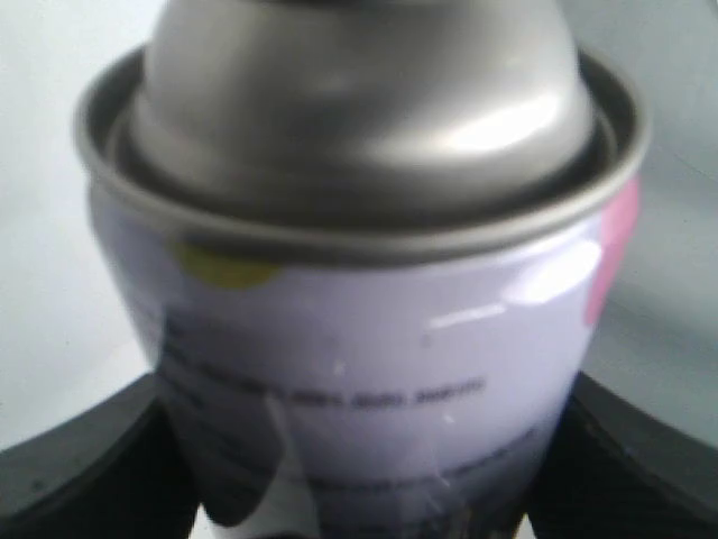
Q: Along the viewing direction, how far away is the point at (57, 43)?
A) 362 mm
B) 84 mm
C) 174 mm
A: C
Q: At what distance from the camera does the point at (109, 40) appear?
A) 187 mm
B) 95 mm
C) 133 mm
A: A
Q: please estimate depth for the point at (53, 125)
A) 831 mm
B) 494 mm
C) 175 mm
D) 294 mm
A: C
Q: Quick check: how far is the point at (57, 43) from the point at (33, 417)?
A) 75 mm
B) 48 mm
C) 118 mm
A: C
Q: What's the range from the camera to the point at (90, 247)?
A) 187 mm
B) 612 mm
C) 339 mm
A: A
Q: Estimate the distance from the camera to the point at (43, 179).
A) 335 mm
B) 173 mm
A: B
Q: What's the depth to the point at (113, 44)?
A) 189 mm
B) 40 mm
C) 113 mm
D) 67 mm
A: A
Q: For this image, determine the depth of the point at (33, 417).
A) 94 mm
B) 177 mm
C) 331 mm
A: B
